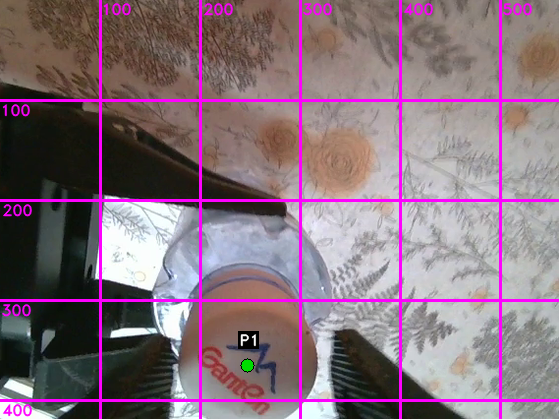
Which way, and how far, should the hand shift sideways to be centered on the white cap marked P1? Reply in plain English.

Looks like 0.2 centimeters left.

